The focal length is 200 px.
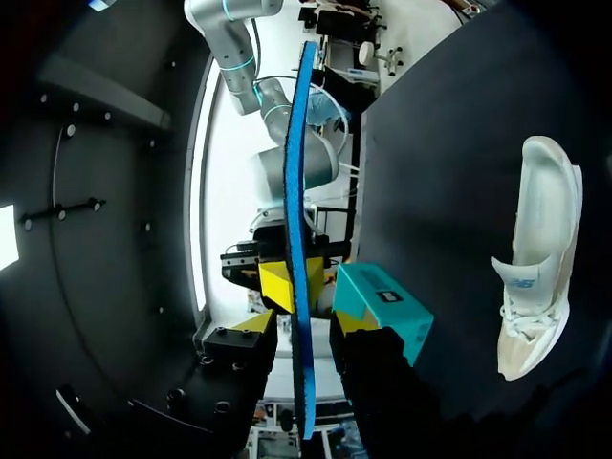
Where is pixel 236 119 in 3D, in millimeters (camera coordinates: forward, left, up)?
(2782, 1105, 1886)

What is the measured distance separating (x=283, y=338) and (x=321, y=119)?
341.2 centimetres

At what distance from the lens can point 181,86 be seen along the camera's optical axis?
2.238 m

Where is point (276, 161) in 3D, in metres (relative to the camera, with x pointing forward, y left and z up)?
(0.339, 0.049, 0.130)

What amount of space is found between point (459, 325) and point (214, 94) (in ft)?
12.894

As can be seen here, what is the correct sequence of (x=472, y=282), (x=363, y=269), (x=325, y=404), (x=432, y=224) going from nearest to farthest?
(x=472, y=282), (x=432, y=224), (x=363, y=269), (x=325, y=404)

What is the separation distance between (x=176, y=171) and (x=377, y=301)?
3231 millimetres

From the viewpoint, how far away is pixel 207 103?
97.56 inches

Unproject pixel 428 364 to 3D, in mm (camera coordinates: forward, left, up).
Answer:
(319, -279, -292)

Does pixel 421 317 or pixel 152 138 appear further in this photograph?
pixel 152 138

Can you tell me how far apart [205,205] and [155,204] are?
34.69 inches

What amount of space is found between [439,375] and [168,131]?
3.675 meters

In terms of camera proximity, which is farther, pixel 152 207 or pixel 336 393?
pixel 152 207

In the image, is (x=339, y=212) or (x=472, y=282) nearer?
(x=472, y=282)

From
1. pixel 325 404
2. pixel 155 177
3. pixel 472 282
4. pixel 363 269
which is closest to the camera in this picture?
pixel 472 282

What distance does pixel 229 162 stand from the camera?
2.921 m

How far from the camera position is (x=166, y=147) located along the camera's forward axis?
2449mm

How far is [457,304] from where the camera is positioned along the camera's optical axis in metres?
0.287

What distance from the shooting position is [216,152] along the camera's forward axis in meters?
2.883

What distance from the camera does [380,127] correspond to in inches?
26.07

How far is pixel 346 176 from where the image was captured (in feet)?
9.773

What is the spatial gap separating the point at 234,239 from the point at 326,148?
305.2 cm

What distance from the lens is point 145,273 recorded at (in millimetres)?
2419
